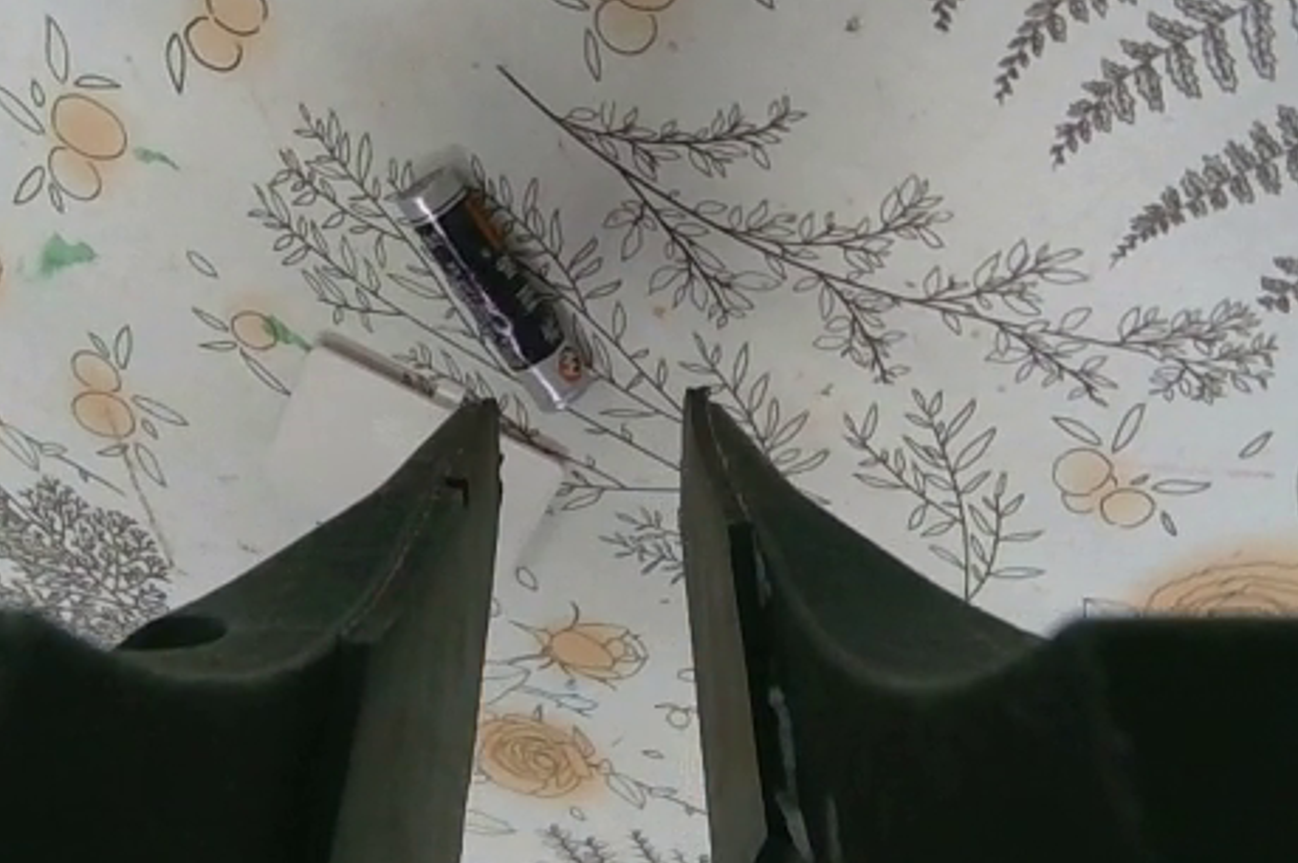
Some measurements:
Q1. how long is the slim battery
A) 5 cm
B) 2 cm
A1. A

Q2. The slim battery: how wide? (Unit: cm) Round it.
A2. 1 cm

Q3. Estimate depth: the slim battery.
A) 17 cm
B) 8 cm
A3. A

